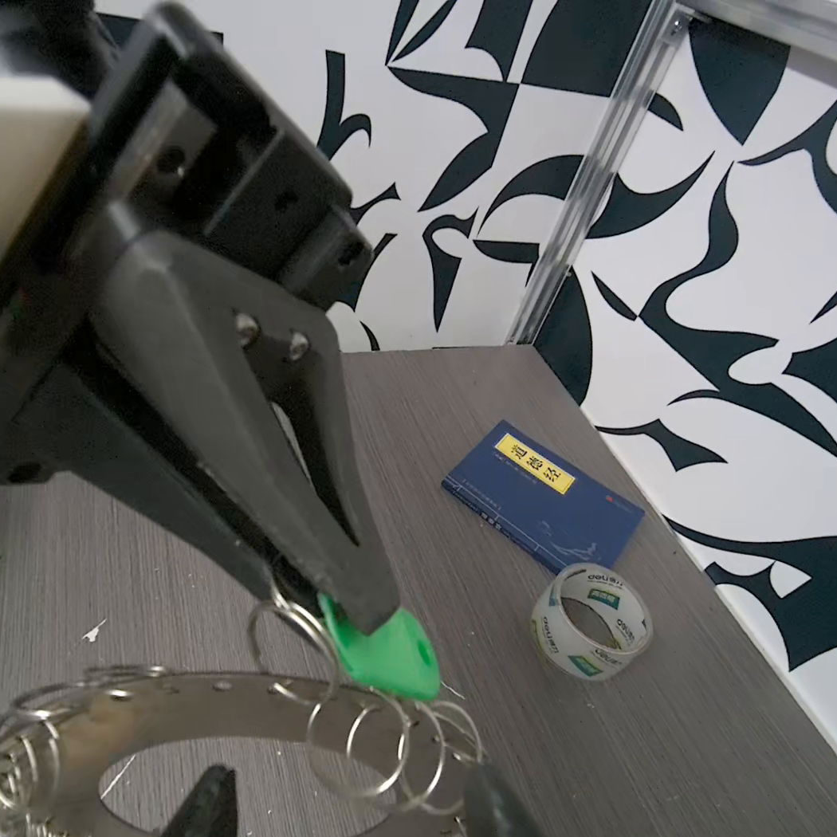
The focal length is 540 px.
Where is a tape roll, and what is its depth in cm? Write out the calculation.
Position in the image: (604, 615)
Endpoints: (552, 663), (626, 585)
Size in the image = sqrt((626 - 552)^2 + (663 - 585)^2) = 108 px
True size: about 10.1 cm
Distance = focal length * true size / size in the image = 540 * 10.1 / 108 = 50.5 cm
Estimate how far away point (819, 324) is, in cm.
49.6
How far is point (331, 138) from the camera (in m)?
0.586
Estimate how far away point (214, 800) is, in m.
0.081
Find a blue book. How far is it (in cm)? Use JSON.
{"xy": [524, 489], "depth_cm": 59.1}
